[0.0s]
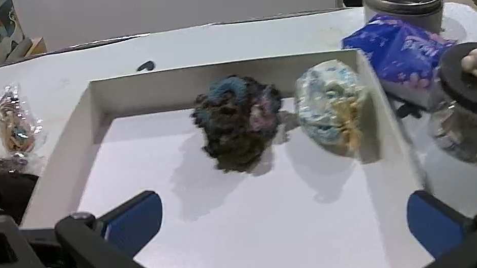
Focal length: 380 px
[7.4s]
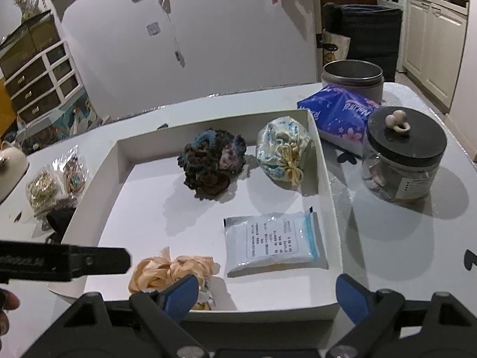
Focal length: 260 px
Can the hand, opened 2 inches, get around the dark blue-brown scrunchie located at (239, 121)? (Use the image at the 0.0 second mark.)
Nope.
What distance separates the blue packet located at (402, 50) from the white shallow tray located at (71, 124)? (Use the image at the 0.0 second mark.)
Roughly 14.4 inches in a straight line.
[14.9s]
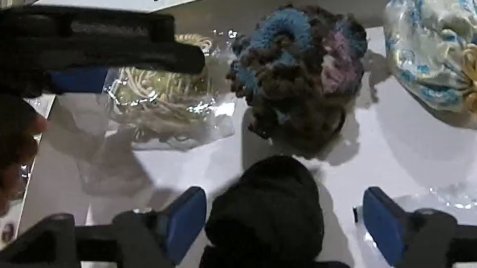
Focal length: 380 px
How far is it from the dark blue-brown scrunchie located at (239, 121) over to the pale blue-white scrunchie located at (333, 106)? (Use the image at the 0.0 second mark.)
approx 3.4 inches
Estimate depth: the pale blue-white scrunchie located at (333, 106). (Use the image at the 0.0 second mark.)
Around 13.4 inches.
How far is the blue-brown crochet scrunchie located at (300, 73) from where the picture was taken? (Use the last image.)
Maybe 8.2 inches.
